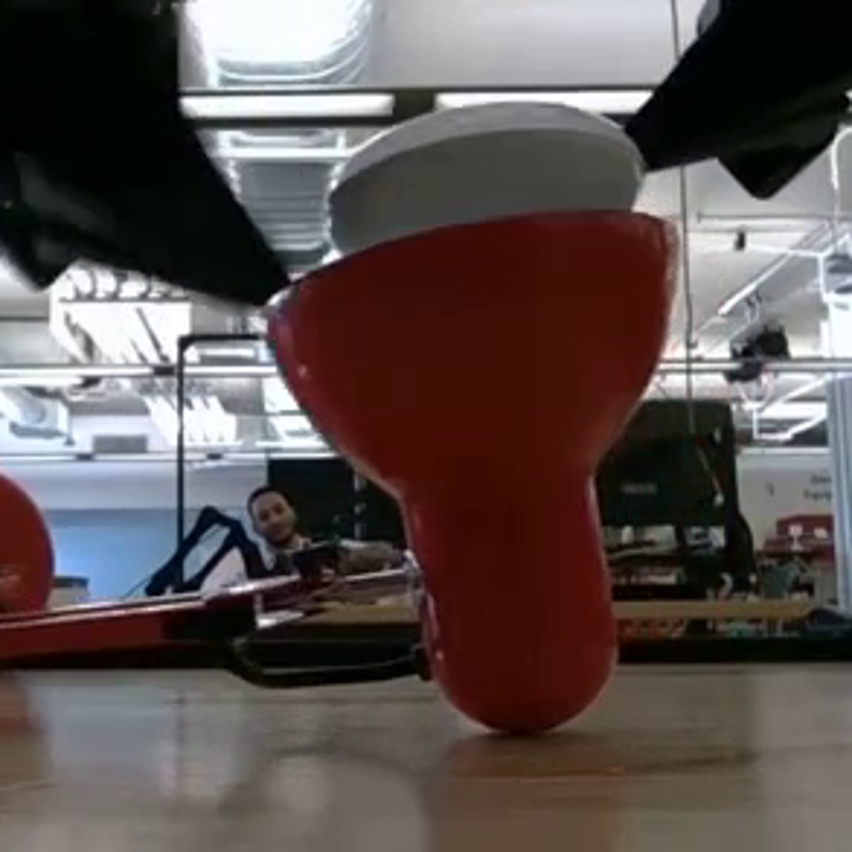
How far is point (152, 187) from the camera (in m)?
0.257
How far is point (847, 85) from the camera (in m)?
0.272
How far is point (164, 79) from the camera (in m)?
0.251
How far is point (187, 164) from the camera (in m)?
0.259
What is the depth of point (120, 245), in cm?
28.1
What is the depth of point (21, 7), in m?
0.224
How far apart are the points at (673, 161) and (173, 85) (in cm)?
15.4
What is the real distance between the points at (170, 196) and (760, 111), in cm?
17.1
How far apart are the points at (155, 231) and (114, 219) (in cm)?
1.1
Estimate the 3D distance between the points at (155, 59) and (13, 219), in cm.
10.4
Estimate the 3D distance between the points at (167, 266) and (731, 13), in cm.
17.8
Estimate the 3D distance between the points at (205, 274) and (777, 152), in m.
0.243
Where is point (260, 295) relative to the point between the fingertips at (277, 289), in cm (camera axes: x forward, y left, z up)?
-0.6, 0.5, -0.3
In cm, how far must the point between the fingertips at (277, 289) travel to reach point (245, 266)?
1.6
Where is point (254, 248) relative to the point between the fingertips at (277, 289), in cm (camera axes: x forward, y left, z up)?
-1.3, 0.6, 0.8
